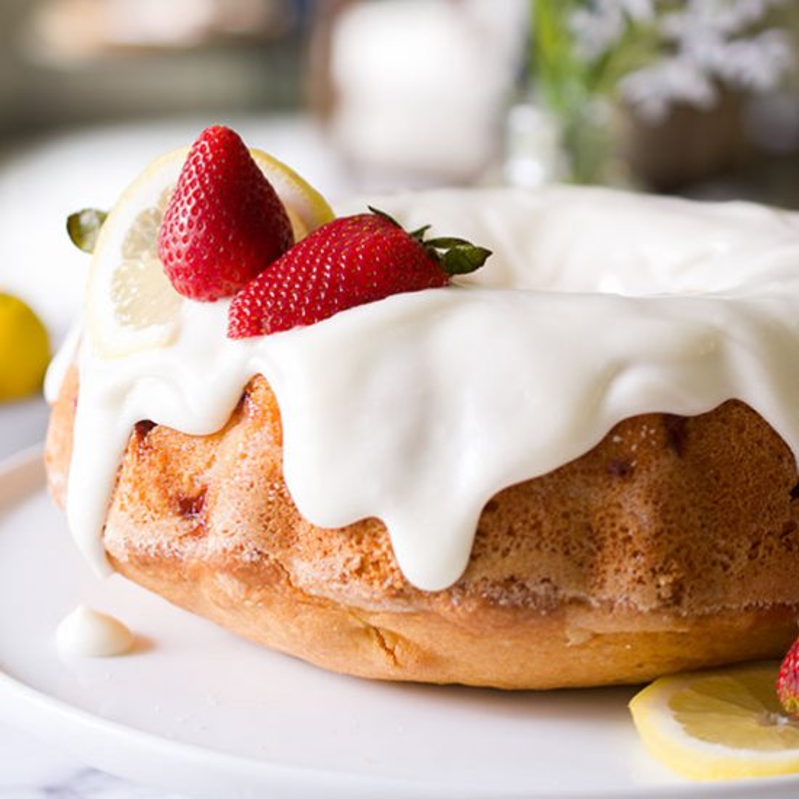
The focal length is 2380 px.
wondering how long the green strawberry calyx at (x=445, y=249) is
Use cm.

2.5 cm

How much length does the strawberry at (x=347, y=272) have, in cm?

5.0 cm

To pick up the red strawberry on cake at (x=221, y=220), how wide is it across, in cm?

2.5 cm

